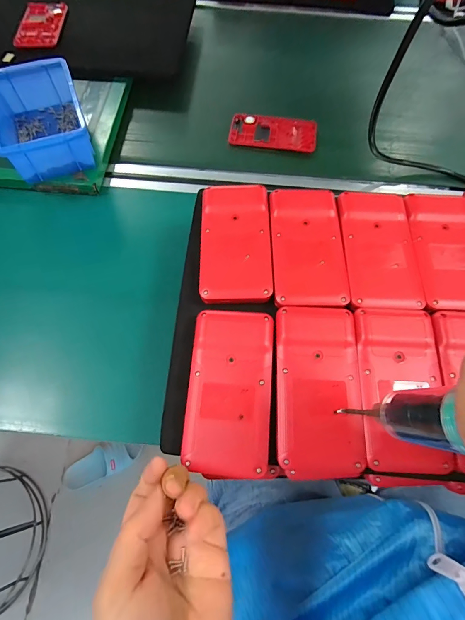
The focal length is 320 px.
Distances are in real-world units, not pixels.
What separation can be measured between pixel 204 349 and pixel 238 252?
3.63 inches

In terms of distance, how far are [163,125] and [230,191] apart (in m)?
0.268

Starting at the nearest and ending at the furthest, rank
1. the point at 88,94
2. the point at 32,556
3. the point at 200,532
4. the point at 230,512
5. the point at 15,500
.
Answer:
1. the point at 200,532
2. the point at 230,512
3. the point at 88,94
4. the point at 32,556
5. the point at 15,500

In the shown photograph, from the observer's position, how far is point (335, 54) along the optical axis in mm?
669

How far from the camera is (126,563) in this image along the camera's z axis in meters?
0.172

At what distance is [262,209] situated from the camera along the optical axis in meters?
0.303

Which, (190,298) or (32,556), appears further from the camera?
(32,556)

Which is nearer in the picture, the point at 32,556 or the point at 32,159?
the point at 32,159

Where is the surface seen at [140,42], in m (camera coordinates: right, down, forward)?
(-0.148, -0.429, 0.522)

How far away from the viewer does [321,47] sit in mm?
671

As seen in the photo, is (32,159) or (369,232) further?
(32,159)

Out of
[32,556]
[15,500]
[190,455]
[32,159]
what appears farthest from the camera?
[15,500]

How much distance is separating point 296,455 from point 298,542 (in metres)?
0.161

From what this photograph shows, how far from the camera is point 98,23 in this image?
527mm

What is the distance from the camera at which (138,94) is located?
1.626ft

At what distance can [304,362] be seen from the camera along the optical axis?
0.246m

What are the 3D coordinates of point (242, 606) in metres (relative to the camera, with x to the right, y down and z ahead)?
(0.009, 0.267, 0.287)

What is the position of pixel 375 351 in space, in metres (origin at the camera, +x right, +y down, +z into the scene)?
(0.111, 0.033, 0.253)

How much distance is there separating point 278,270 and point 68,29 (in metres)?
0.556

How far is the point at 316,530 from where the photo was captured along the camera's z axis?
1.074 feet

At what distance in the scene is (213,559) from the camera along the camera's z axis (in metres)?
0.192

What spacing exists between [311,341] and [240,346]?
0.055 metres

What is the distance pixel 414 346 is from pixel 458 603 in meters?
0.152
